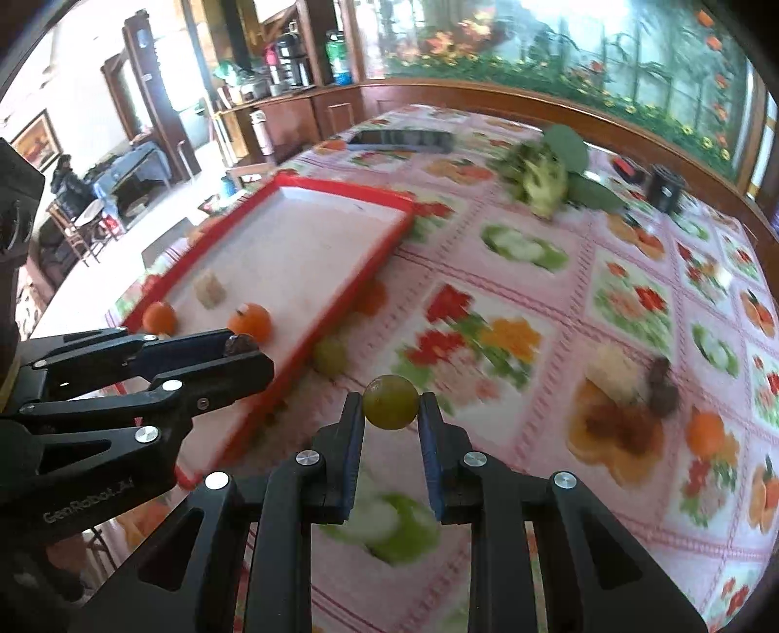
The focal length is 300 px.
Prompt: Is the tray at pixel x=298, y=249 closer to the camera or farther from it than the small green round fruit at pixel x=390, y=399?
Response: farther

Prompt: Vertical direction only, in the image: which way is the tray at pixel x=298, y=249 from the small green round fruit at pixel x=390, y=399, up or down?
Response: up

Prompt: In this gripper camera view, is the small green round fruit at pixel x=390, y=399 narrow enough to fit between fingers that open to 0.98 cm?
Response: No

